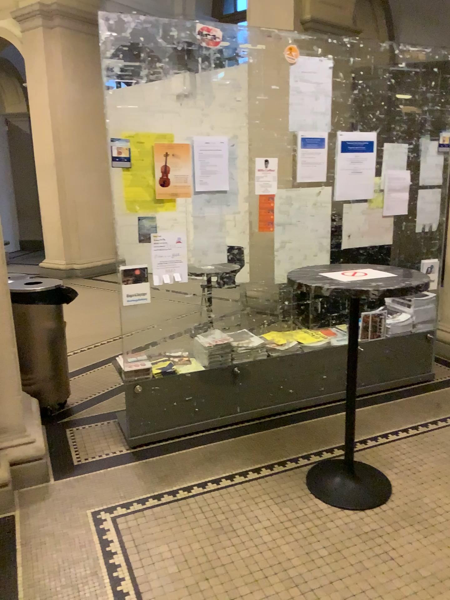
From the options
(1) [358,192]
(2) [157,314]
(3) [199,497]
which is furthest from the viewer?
(1) [358,192]

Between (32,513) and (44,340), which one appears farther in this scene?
(44,340)

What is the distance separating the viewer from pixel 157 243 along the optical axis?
2820 mm

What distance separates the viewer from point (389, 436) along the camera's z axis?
3035 mm

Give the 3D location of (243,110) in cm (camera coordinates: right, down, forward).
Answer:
(11, -106, 287)

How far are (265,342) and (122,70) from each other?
6.04 ft

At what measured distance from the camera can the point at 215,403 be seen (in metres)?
3.21

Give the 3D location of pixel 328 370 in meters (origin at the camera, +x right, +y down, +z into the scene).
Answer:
(0.74, 0.55, 3.54)

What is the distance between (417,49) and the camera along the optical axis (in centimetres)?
322

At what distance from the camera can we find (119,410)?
333 cm

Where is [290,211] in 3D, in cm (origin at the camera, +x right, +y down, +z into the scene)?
(42, -52, 313)

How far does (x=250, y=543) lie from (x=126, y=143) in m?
2.08

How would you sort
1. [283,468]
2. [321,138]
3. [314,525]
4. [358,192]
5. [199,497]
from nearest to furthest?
[314,525] → [199,497] → [283,468] → [321,138] → [358,192]

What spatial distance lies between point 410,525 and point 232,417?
129 cm

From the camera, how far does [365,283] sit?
85.7 inches

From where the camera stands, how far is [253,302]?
10.2 feet

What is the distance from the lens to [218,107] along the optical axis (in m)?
2.81

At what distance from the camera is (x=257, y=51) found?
2.85 m

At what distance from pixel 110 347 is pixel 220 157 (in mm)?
2565

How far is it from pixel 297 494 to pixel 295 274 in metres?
1.12

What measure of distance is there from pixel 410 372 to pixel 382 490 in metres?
1.49

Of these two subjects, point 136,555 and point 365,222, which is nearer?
point 136,555

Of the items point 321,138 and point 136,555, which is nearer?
point 136,555
